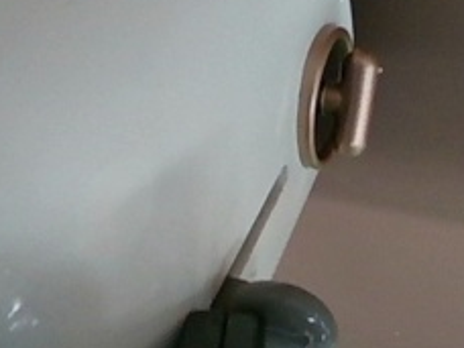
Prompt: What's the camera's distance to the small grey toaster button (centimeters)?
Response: 21.2 centimeters.

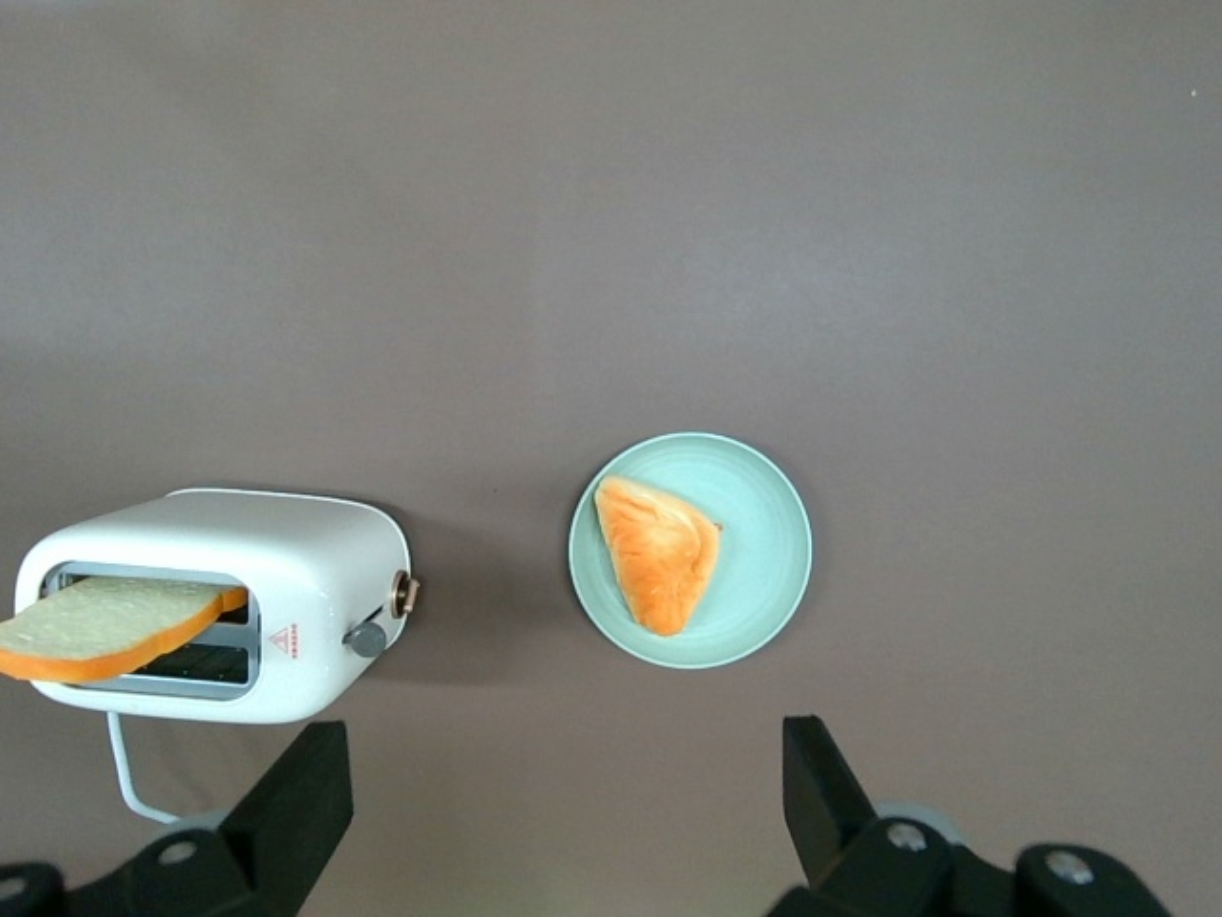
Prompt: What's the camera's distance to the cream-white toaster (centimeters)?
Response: 50.0 centimeters.

